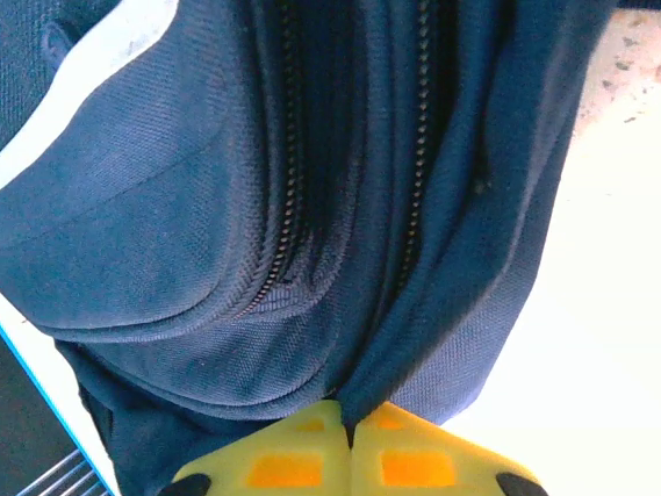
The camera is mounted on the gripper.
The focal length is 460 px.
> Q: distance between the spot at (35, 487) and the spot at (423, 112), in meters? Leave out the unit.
0.703
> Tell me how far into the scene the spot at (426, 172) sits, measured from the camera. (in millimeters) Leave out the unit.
102
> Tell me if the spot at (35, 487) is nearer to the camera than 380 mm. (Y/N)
N
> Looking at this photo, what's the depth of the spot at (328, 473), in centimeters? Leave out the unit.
6.4
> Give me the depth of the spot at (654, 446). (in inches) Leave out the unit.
5.3
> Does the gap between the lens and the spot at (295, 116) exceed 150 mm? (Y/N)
N
